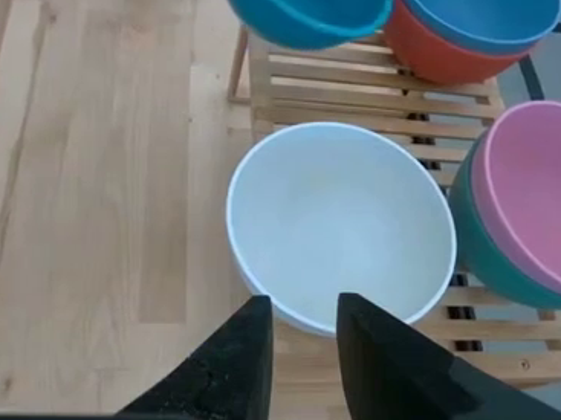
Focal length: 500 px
In camera coordinates, the spot at (419, 150) has a depth of 18.0 inches.
The actual distance between the spot at (535, 184) and the dark green bowl at (497, 278) is close to 4.1 inches.
The spot at (178, 306) is at a depth of 19.9 inches.
Between the spot at (40, 251) and the spot at (470, 387), the distance is 20.3 inches.
From the viewpoint of this photo, the spot at (470, 387) is 2.6 inches away.
